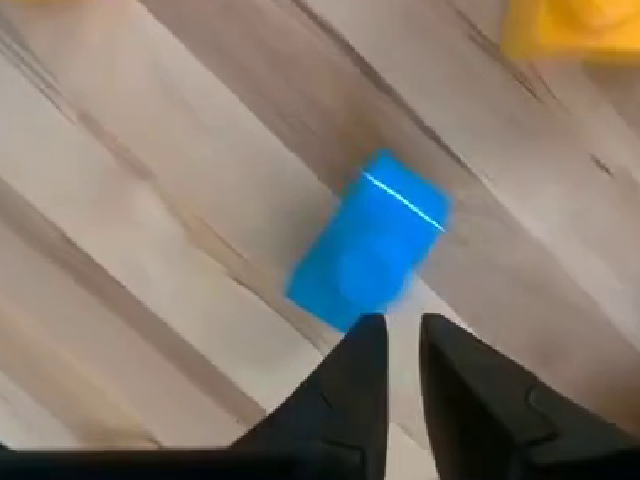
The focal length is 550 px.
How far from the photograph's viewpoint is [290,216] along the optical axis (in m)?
0.219

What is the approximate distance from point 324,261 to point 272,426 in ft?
0.377

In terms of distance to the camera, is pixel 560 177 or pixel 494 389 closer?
pixel 494 389

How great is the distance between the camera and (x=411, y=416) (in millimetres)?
236

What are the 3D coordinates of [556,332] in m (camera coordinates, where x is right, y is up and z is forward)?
(0.100, -0.039, 0.224)

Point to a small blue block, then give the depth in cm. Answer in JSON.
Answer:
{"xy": [368, 255], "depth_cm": 17.8}

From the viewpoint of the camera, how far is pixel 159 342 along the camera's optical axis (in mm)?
236

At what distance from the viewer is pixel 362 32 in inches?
7.97

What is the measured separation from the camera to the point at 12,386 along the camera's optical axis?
245 mm

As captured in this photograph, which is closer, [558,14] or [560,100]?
[558,14]

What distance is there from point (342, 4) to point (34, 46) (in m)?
0.116

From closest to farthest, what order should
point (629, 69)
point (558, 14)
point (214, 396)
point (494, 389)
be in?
point (494, 389) → point (558, 14) → point (629, 69) → point (214, 396)

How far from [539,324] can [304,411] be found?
184 millimetres

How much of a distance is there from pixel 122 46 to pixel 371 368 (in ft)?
0.580

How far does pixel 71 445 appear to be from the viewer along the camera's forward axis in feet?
0.820

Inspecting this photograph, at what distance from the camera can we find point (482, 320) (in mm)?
224

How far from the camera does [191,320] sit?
232 mm

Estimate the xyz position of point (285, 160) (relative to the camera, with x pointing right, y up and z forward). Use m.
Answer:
(-0.013, 0.031, 0.215)
